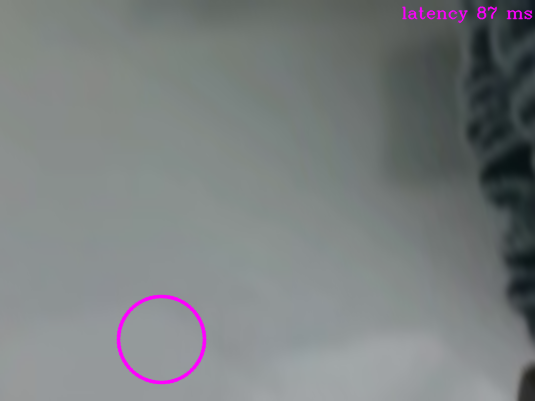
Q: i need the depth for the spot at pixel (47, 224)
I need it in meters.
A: 0.212m
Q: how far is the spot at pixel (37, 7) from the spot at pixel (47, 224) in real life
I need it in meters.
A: 0.038m
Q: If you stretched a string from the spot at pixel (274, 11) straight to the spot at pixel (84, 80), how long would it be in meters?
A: 0.034m
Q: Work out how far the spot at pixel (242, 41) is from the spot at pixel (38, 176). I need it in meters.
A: 0.042m
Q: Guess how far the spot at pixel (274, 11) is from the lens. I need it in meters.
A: 0.207m
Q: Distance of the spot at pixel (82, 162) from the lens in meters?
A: 0.209m
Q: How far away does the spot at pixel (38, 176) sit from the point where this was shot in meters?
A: 0.209m
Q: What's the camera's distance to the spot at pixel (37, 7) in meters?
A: 0.200m
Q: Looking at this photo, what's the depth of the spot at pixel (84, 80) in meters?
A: 0.205m
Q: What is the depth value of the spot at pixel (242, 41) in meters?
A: 0.207m
